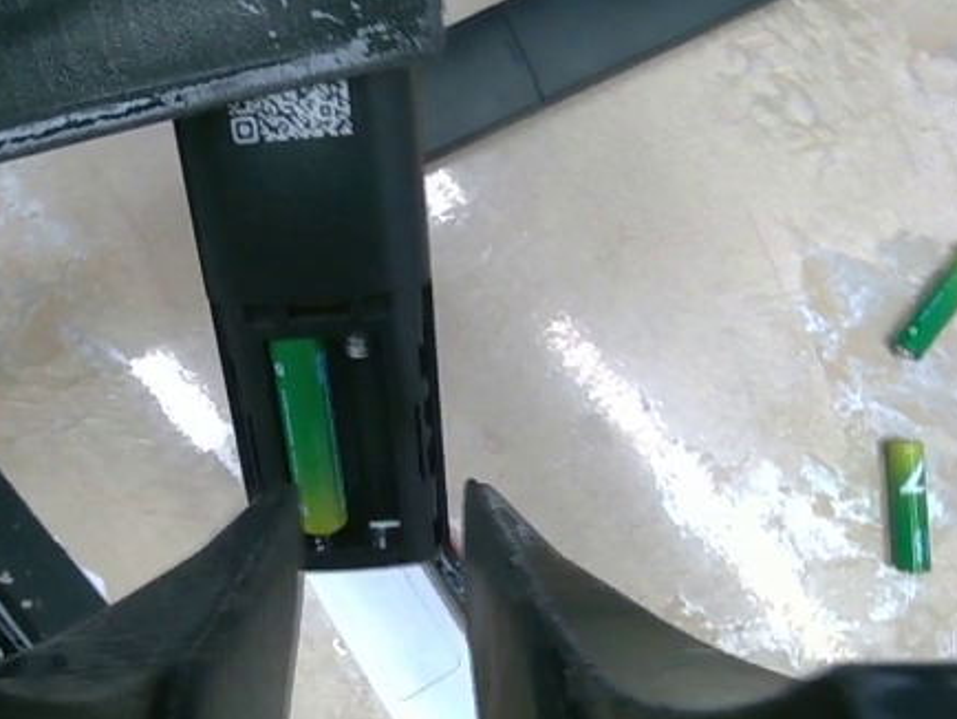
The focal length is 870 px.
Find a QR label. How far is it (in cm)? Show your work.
Pixel: (307, 113)
Opposite edges: (230, 120), (348, 108)
Span in pixels = √((348 − 230)² + (120 − 108)²) = 119 px
Actual span ≈ 1.8 cm
Distance from the camera = focal length × actual span / span in pixels = 870 × 1.8 / 119 = 13.2 cm
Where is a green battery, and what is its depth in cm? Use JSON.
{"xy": [303, 362], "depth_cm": 15.4}
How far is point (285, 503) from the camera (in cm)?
13.2
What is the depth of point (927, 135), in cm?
28.9
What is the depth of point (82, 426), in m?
0.312
